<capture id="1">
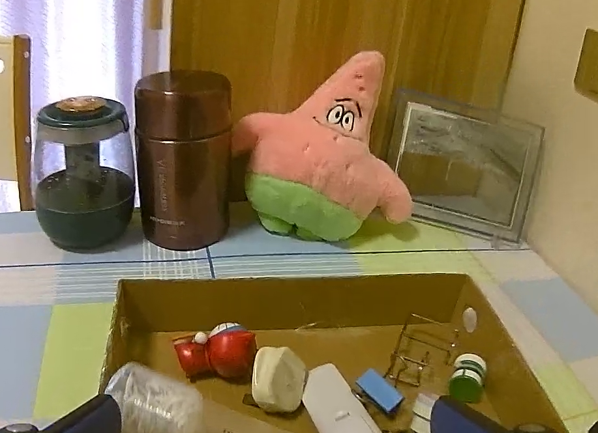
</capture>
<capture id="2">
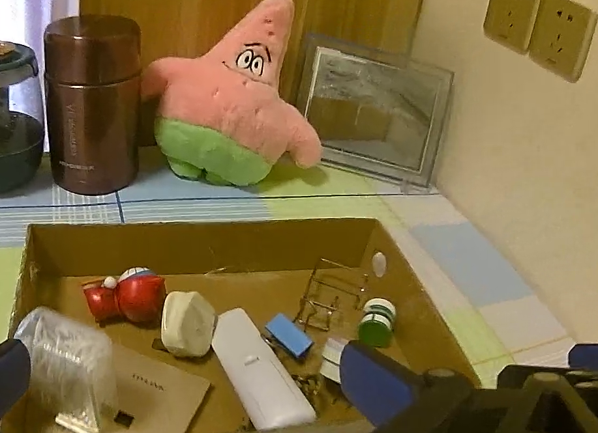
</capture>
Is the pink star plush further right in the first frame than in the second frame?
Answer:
yes
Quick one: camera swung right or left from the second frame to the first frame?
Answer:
left
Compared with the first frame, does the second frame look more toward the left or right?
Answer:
right
